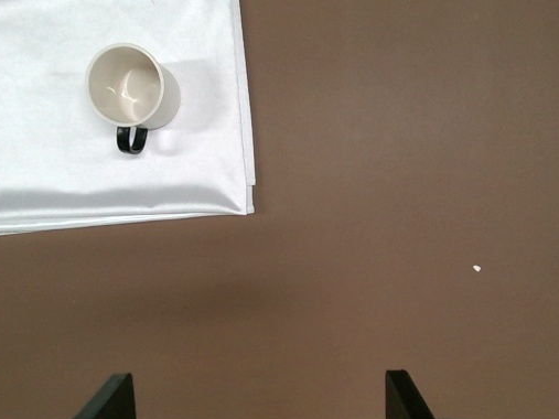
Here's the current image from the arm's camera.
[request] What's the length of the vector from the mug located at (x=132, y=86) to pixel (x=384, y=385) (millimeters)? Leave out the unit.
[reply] 546
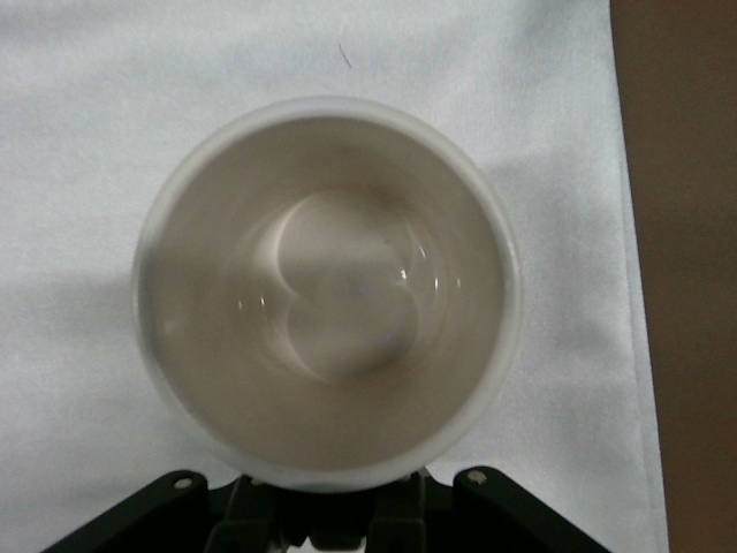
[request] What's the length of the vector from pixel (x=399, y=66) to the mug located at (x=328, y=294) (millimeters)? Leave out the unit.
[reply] 103
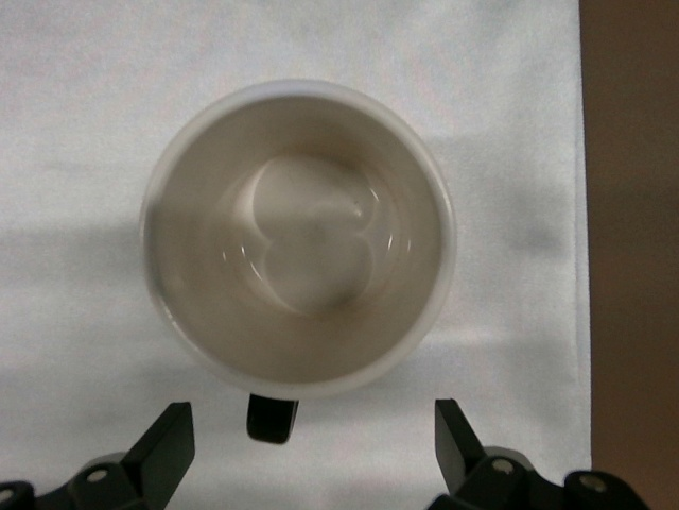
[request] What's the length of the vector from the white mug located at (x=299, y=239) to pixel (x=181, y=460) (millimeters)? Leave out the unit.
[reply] 107
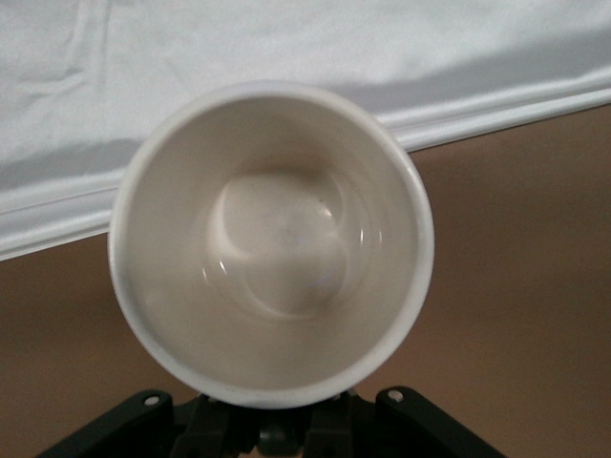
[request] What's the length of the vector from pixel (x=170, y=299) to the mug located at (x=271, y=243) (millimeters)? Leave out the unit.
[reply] 58
